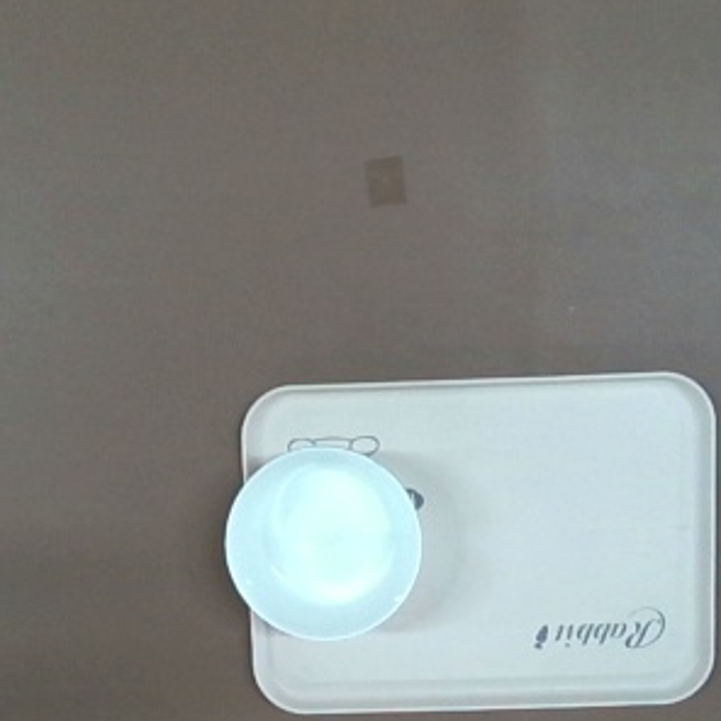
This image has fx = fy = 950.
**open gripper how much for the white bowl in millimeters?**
119 millimeters

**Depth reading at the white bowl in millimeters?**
611 millimeters

